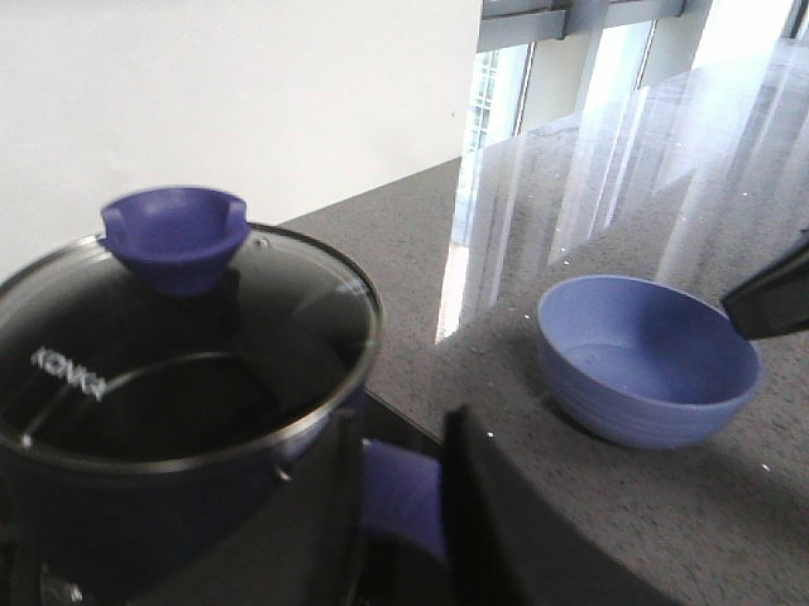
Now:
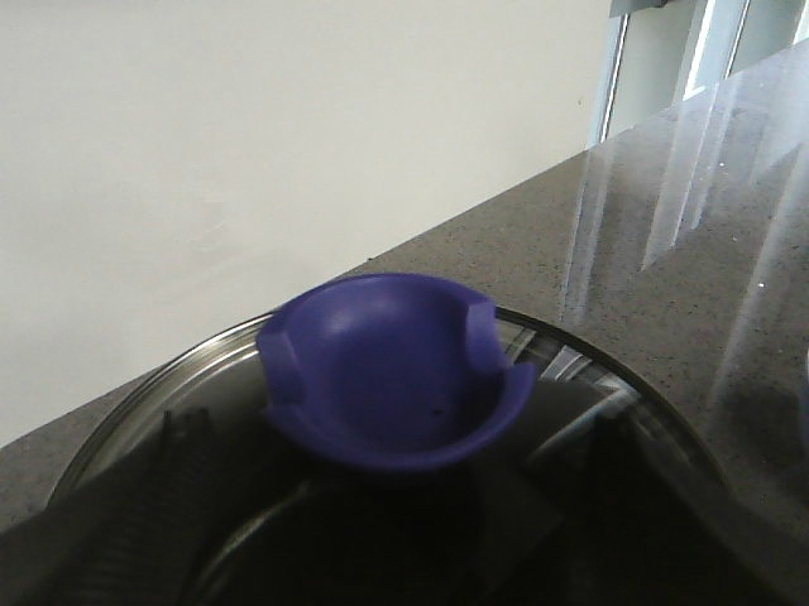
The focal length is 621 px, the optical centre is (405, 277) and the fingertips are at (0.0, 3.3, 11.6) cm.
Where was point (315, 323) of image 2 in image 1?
[138, 207]
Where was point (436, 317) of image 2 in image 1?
[209, 209]
